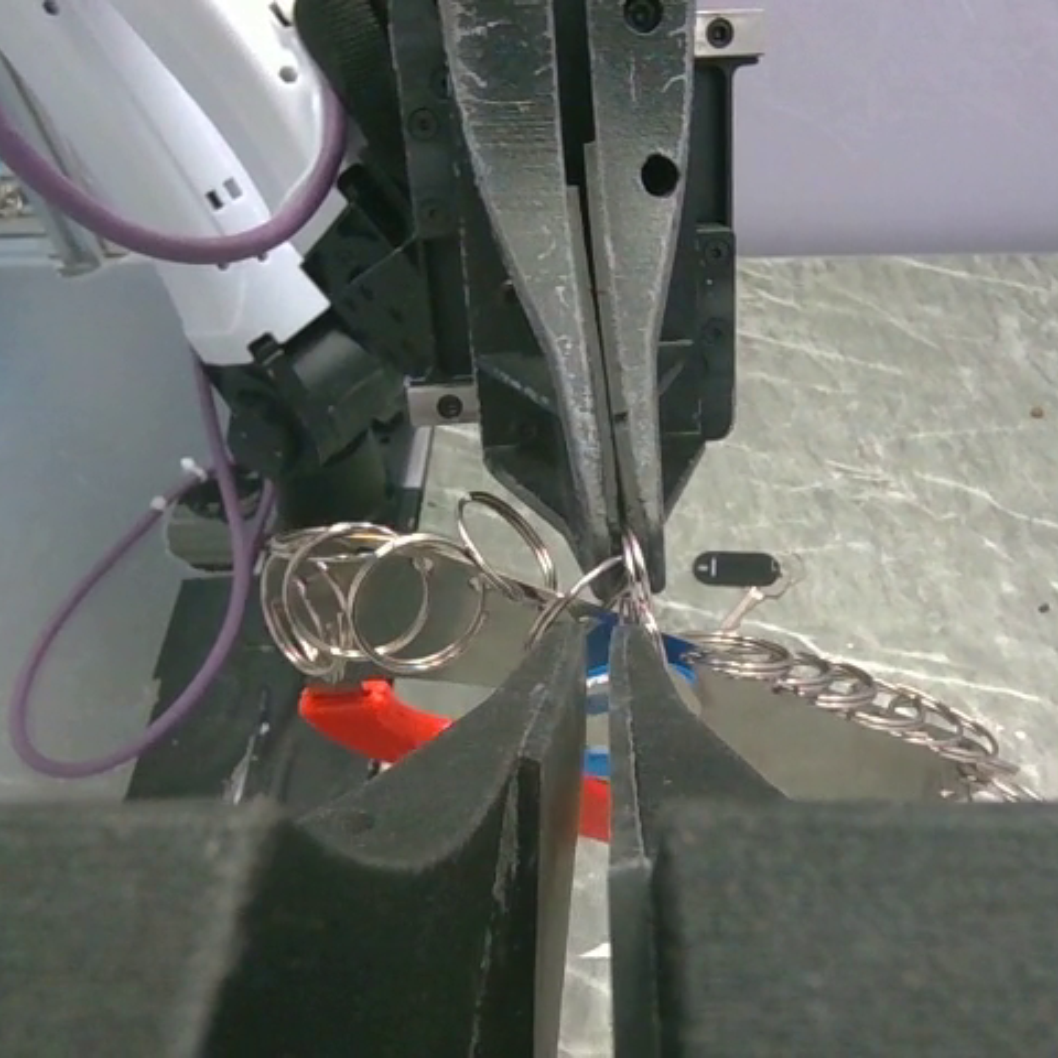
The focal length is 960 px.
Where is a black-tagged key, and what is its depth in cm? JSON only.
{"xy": [721, 567], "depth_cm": 54.9}
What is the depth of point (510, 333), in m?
0.204
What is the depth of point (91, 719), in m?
0.489
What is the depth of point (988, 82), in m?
0.676
